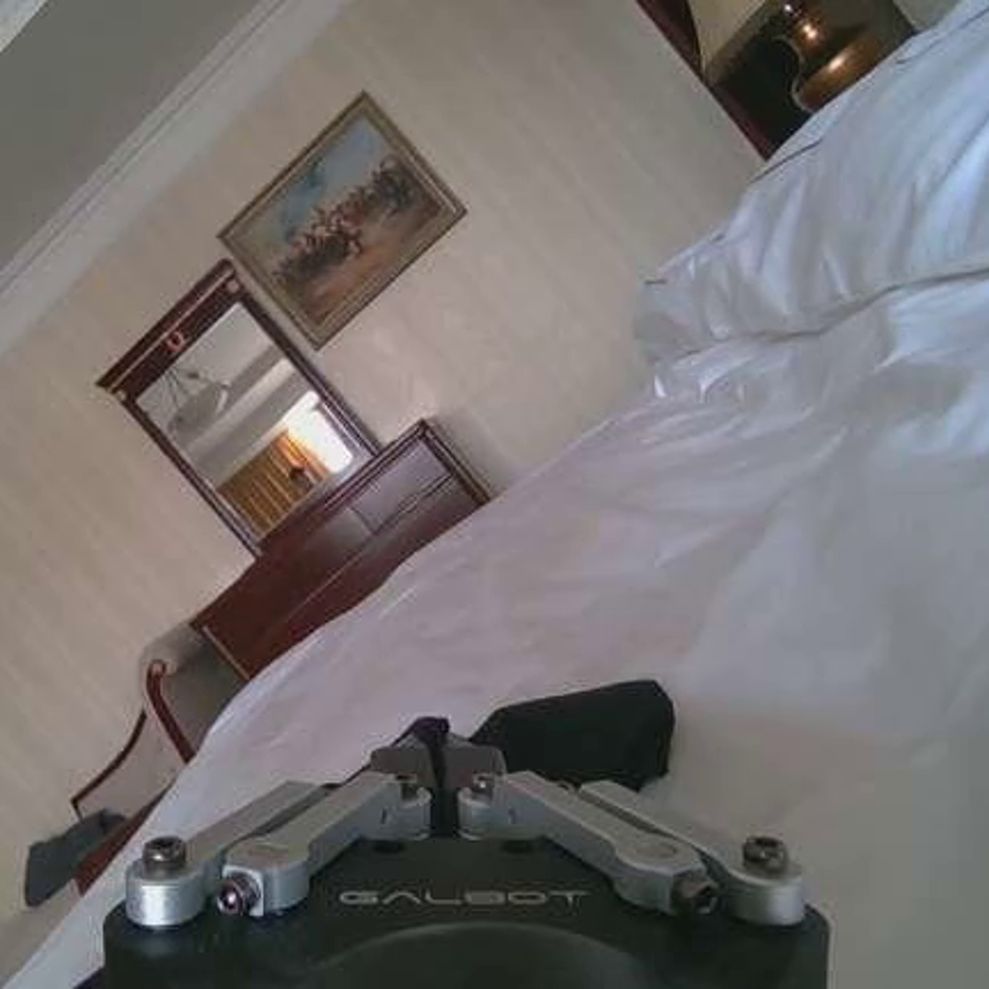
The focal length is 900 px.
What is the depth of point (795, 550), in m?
0.350
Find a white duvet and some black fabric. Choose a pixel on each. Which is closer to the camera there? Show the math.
White duvet: at (848, 532), depth ≈ 32.6 cm
Black fabric: at (56, 857), depth ≈ 373.2 cm
Comparison: 32.6 < 373.2
Answer: white duvet
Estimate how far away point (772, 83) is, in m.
3.144
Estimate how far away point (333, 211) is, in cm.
351.5
